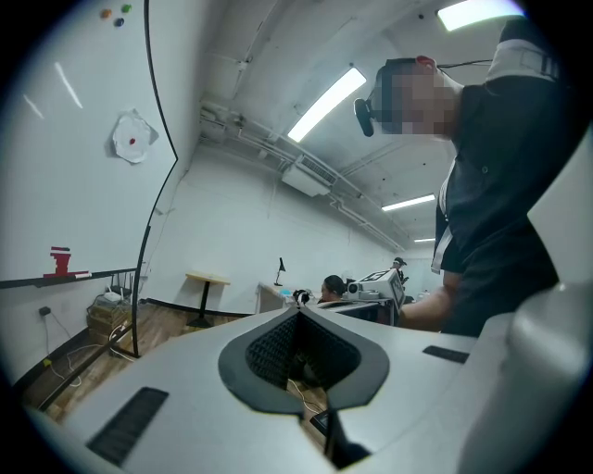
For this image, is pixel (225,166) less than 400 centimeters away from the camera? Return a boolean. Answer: True
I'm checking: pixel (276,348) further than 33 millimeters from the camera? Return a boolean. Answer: True
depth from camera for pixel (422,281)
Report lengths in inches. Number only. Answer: 174.3
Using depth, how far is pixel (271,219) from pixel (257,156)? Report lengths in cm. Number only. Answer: 140.6
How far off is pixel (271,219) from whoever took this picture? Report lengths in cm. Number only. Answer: 289.6
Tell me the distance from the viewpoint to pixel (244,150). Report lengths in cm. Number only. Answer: 252.4
